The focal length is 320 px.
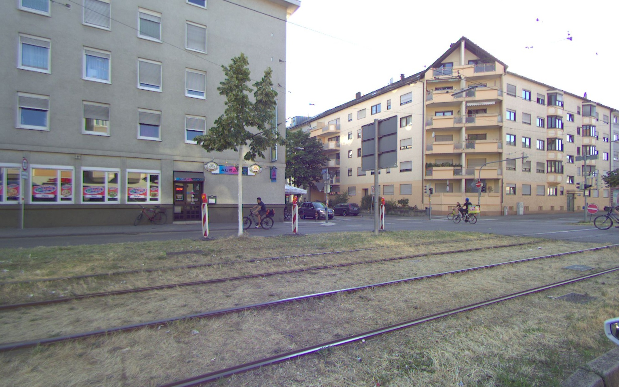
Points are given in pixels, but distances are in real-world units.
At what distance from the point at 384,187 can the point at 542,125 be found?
21.4m

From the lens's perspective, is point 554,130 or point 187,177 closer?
point 187,177

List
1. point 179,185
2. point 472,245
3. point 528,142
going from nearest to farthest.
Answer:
point 472,245
point 179,185
point 528,142

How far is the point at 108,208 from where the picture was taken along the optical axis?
669 inches

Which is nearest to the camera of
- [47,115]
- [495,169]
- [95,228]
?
[95,228]

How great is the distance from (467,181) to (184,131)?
1157 inches

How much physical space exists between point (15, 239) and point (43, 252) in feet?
20.6

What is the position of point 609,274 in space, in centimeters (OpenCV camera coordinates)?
(562, 143, 600)

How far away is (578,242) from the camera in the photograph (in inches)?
424

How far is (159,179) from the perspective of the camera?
18225 millimetres

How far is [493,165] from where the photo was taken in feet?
112

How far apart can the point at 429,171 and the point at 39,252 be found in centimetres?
3510

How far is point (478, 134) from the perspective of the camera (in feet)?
134

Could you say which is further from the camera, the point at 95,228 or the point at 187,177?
the point at 187,177

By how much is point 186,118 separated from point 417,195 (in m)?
28.4

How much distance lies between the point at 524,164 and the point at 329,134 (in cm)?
2860

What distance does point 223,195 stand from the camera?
66.0 ft

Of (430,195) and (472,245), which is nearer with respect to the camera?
(472,245)

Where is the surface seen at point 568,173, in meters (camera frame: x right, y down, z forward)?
(36.23, -3.01, 44.86)

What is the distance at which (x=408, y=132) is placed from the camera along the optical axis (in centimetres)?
3962

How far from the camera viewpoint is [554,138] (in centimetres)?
4094

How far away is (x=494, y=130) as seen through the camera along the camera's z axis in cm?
3615

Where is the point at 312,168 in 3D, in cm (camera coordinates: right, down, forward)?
(17, -401, 4816)
